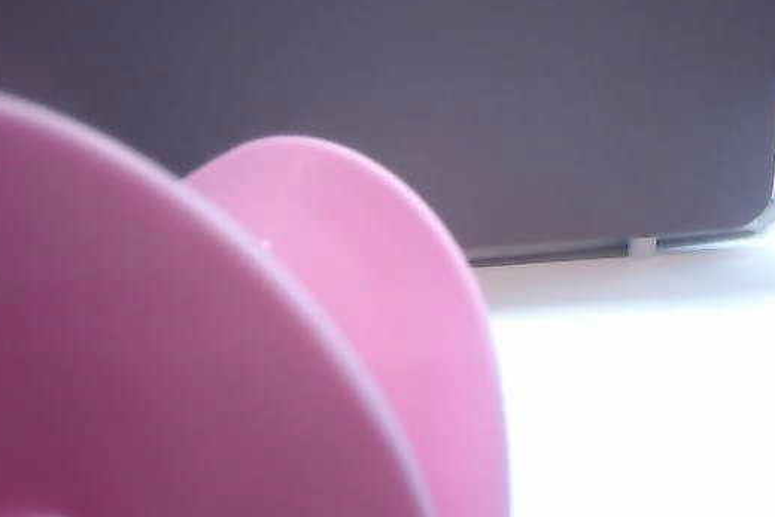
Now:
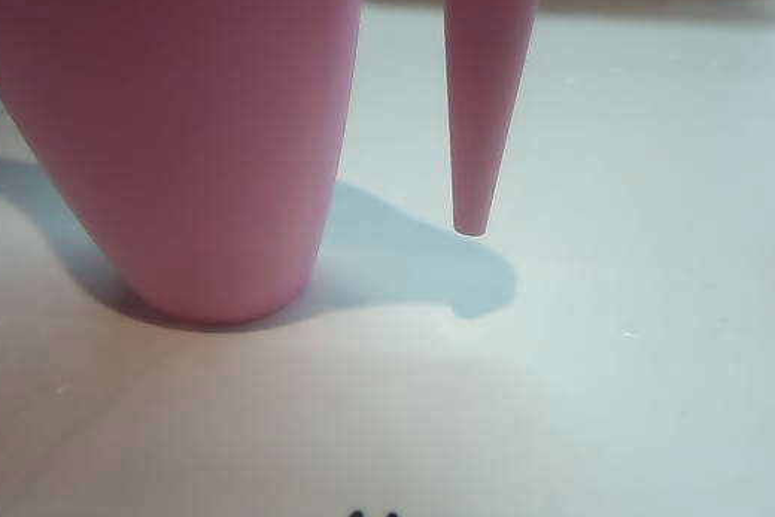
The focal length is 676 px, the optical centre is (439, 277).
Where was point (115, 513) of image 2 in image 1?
out of view
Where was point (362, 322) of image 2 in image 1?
out of view
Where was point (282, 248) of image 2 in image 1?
out of view
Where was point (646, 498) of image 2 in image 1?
out of view
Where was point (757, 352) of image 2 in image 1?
out of view
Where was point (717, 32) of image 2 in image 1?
[701, 315]
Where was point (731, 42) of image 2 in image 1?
[722, 330]
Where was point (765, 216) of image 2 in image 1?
out of view
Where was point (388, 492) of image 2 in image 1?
out of view
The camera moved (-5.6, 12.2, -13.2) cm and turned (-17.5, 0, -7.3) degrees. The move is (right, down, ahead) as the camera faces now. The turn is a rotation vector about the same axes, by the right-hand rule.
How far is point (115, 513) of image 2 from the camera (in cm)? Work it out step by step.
In image 1: out of view, so can't triangulate
Depth by eye: about 22.6 cm
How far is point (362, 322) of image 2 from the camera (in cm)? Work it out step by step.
In image 1: out of view, so can't triangulate
Depth by eye: about 30.1 cm
